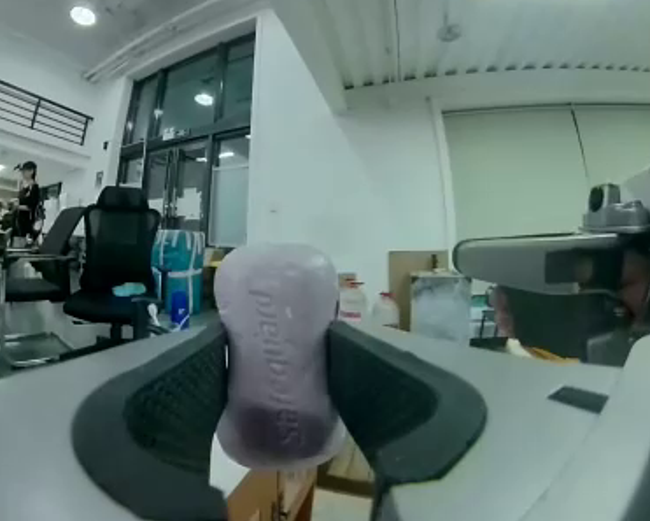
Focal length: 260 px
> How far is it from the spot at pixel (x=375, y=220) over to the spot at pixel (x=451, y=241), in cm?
approximately 79.5 cm
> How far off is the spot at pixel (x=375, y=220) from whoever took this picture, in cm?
approximately 279.9 cm
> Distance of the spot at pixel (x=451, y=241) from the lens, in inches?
approximately 104.5 in
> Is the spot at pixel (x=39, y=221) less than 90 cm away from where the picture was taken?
no
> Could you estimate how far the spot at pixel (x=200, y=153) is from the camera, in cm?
approximately 359.3 cm
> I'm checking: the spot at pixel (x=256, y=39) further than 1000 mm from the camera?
yes
